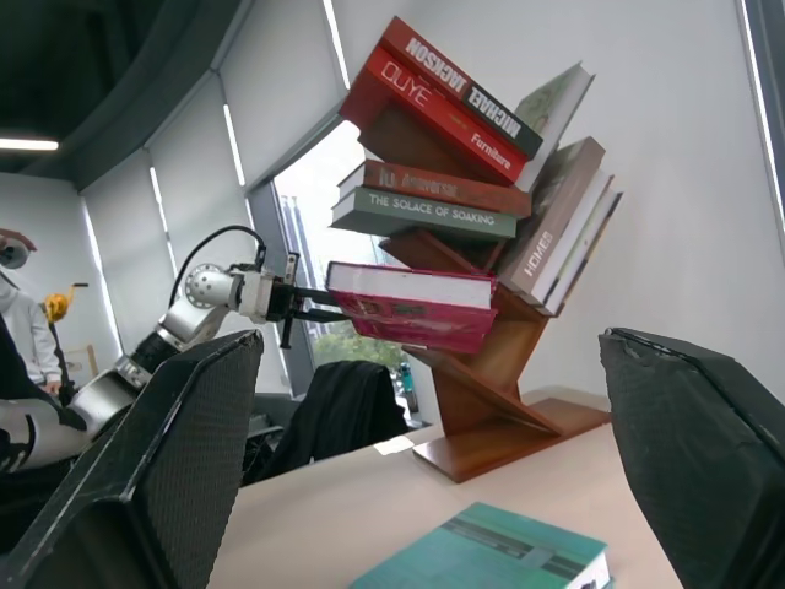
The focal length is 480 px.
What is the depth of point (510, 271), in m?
0.61
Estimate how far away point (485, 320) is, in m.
0.53
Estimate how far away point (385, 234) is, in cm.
63.8
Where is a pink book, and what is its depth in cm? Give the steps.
Location: (411, 307)
Edges: (334, 298), (494, 316)
Apparent span = √((494 − 334)² + (316 − 298)²) = 161 px
Physical span ≈ 17.7 cm
Distance = focal length × physical span / apparent span = 480 × 17.7 / 161 = 52.8 cm
